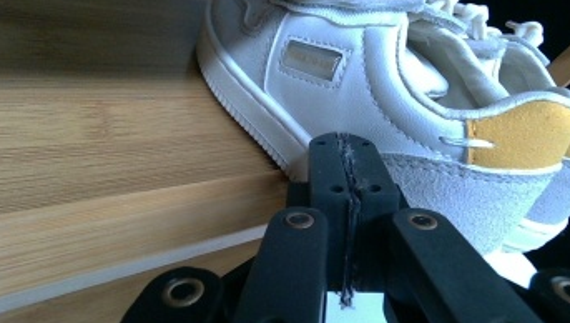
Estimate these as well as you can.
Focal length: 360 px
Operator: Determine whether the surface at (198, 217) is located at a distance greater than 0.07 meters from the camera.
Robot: Yes.
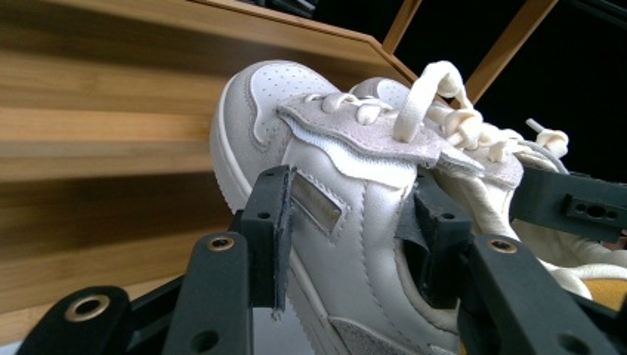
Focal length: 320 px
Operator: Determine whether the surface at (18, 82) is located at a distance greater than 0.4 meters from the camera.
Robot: No.
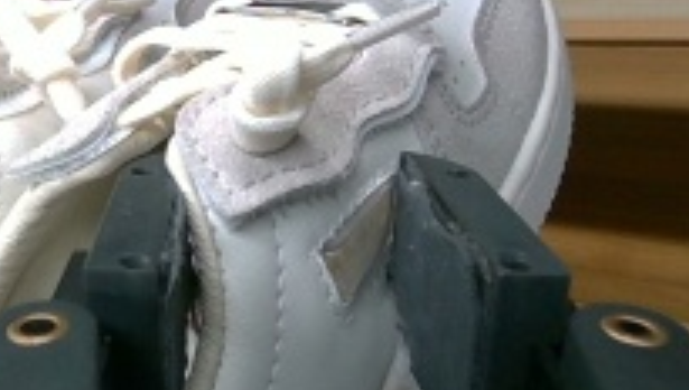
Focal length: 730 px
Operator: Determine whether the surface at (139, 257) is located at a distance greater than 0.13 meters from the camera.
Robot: No.
